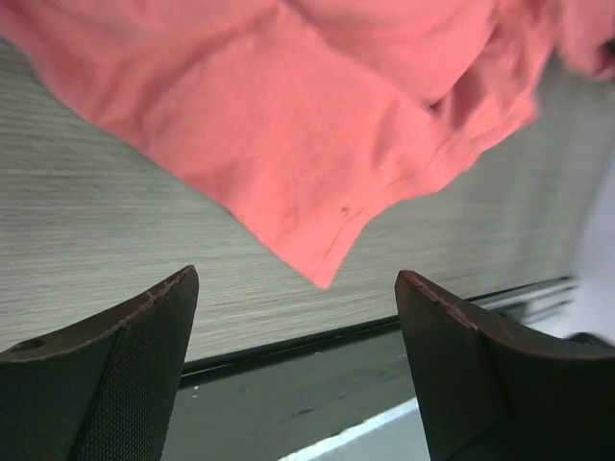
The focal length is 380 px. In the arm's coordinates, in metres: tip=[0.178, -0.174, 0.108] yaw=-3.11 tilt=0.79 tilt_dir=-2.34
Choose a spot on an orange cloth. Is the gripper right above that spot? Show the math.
Orange cloth: at (310, 114)
Spot straight below the gripper: (204, 217)
Error right in the image ≈ 0.064 m
Error up in the image ≈ 0.057 m
Image right, in the arm's axes = (cos(yaw), sin(yaw)) = (cos(-3.11), sin(-3.11)) = (-1.000, -0.032)
Image up, in the arm's axes = (-sin(yaw), cos(yaw)) = (0.032, -1.000)
Move = error right * image right + error up * image up = 0.064 * (-1.000, -0.032) + 0.057 * (0.032, -1.000) = (-0.062, -0.059) m
Goal = tip + move = (0.178, -0.174) + (-0.062, -0.059) = (0.116, -0.233) m
Distance to move = sqrt((-0.062)^2 + (-0.059)^2) = 0.086 m
Lined up (within 0.02 m)? 0.086 >= 0.02, so no
